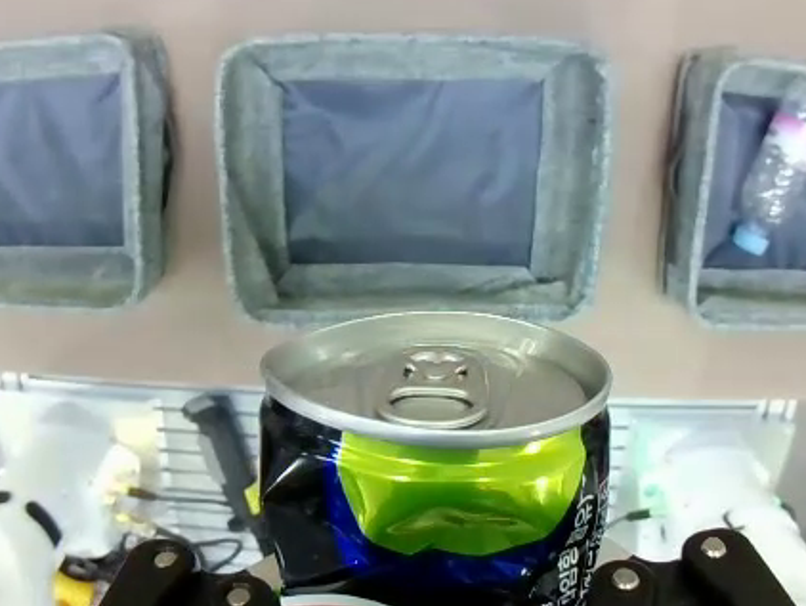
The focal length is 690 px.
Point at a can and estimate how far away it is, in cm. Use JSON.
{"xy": [434, 452], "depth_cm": 10.5}
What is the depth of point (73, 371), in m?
0.636
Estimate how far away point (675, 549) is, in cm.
79.7
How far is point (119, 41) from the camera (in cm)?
45.6
